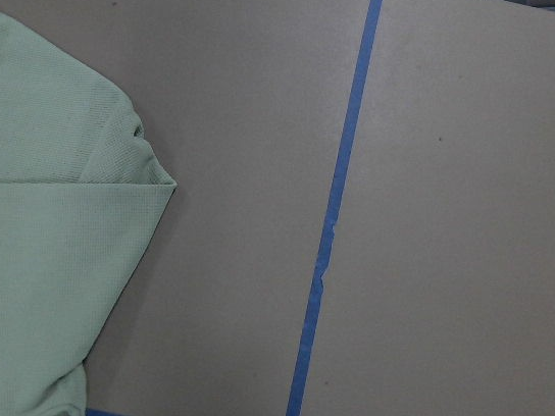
(1) Give me the depth of the surface at <231, 236>. (Unit: cm)
Solution: About 37.3cm.
(2) What's the distance to the surface at <486, 134> from the camera position (cm)?
Solution: About 39.6cm.
(3) What's the distance to the surface at <504, 360> from the camera position (cm)?
Solution: About 37.1cm.
(4) Is the surface at <510, 37> or is the surface at <95, 356> the farther one from the camera?
Solution: The surface at <510, 37>.
(5) Tell me how far into the scene the surface at <489, 110> sits, measured from the camera. (Unit: cm)
Solution: About 39.9cm.
(6) Find the distance between the surface at <363, 136> and the surface at <95, 356>. (Unit: cm)
Solution: About 27.2cm.
(7) I need the actual distance from the surface at <504, 360> to the surface at <486, 134>, not the on-screen one. (Unit: cm)
Solution: About 18.2cm.
(8) Find the depth of the surface at <363, 136>. (Unit: cm)
Solution: About 39.0cm.
